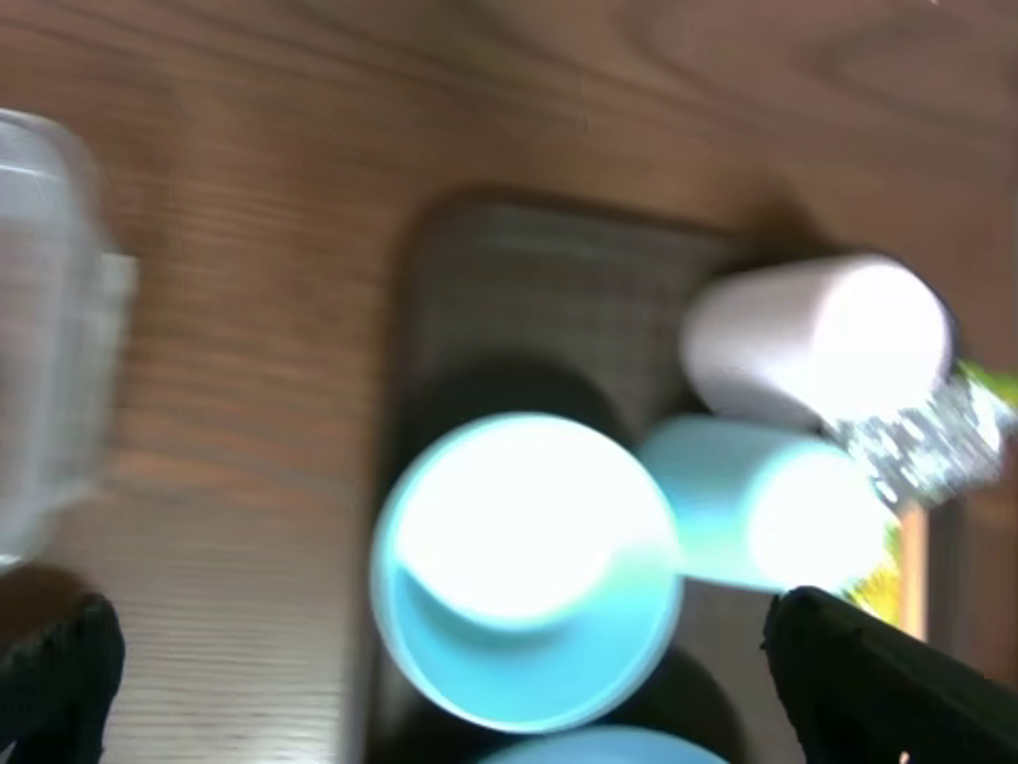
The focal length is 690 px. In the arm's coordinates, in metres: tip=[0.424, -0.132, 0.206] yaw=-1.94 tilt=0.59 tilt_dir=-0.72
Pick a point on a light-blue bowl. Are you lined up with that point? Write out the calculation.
Light-blue bowl: at (533, 680)
Where the gripper would land: (334, 502)
Error right in the picture ≈ 0.080 m
Error up in the picture ≈ -0.072 m
Picture right, in the arm's axes = (cos(yaw), sin(yaw)) = (cos(-1.94), sin(-1.94)) = (-0.361, -0.933)
Picture up, in the arm's axes = (-sin(yaw), cos(yaw)) = (0.933, -0.361)
Move = error right × picture right + error up × picture up = 0.080 × (-0.361, -0.933) + (-0.072) × (0.933, -0.361) = (-0.096, -0.049) m
Goal = tip + move = (0.424, -0.132) + (-0.096, -0.049) = (0.328, -0.181) m
Distance to move = √((-0.096)² + (-0.049)²) = 0.108 m
Lined up (within 0.02 m)? 0.108 ≥ 0.02, so no
